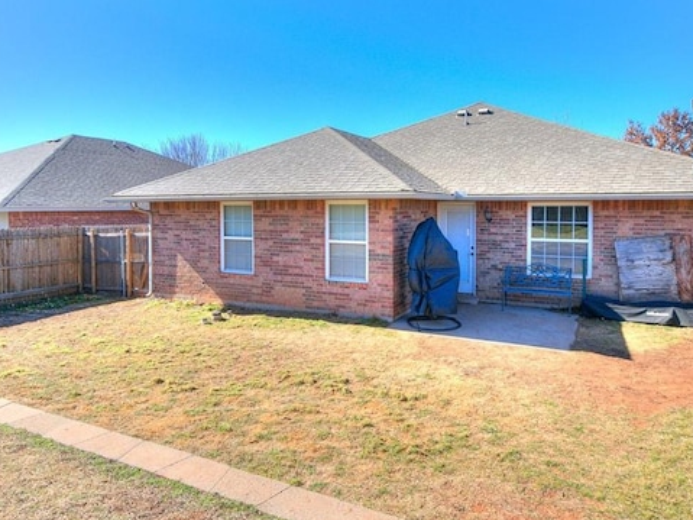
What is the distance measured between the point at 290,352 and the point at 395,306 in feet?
10.2

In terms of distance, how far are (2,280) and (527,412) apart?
41.3 ft

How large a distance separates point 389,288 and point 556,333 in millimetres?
3306

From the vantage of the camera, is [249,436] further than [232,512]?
Yes

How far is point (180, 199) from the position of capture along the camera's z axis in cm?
1223

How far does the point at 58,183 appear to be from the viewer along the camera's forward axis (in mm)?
18899

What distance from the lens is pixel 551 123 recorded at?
48.1 feet

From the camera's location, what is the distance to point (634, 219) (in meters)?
10.9

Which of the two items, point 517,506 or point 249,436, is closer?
point 517,506

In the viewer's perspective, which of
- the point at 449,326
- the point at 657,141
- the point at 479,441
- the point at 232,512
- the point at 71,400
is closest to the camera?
the point at 232,512

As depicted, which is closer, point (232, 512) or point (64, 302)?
point (232, 512)

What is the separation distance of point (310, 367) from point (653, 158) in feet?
32.3

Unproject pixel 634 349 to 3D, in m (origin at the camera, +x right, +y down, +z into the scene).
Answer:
(4.81, 1.50, 8.32)

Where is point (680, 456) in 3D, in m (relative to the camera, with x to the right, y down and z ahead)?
(2.97, 1.74, 4.42)

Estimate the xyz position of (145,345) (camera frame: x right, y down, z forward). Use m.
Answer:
(-3.44, 1.46, 8.83)

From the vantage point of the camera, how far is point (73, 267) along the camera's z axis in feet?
48.0

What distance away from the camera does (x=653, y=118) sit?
32620 mm

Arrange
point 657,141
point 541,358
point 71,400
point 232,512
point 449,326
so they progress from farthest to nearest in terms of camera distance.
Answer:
point 657,141
point 449,326
point 541,358
point 71,400
point 232,512

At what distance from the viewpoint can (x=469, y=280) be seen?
1260cm

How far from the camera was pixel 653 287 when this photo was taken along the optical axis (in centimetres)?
1070

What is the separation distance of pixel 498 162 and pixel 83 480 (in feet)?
38.4

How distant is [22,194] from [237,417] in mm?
15902

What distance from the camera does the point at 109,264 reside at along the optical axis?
47.9ft
